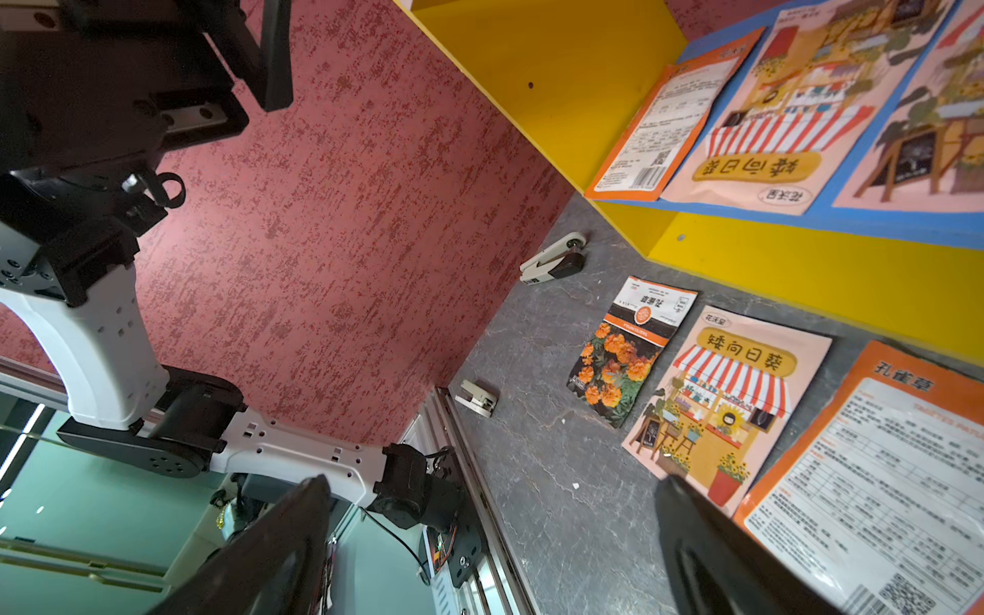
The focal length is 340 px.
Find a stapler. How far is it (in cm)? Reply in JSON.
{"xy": [558, 261], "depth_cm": 62.1}
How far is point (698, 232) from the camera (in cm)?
43.1
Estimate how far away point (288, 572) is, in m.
0.08
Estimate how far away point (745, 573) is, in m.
0.06
